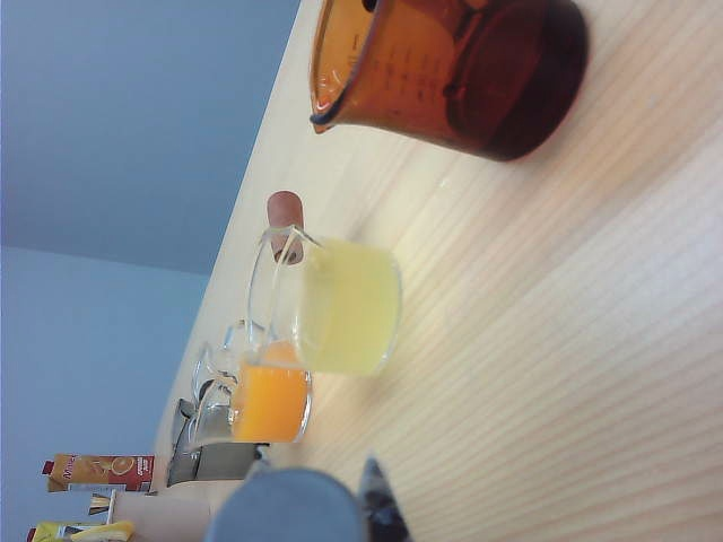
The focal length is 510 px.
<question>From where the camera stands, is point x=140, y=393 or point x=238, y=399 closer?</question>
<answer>point x=238, y=399</answer>
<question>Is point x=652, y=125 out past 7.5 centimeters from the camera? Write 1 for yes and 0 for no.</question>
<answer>1</answer>
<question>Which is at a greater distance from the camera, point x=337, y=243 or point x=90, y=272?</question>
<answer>point x=90, y=272</answer>
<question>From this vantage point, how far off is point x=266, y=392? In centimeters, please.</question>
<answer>29.0</answer>
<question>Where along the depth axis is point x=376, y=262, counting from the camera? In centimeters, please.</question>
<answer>22.2</answer>
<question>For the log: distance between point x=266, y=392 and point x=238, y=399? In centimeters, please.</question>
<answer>1.5</answer>
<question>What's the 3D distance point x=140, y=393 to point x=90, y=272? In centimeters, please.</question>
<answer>66.3</answer>
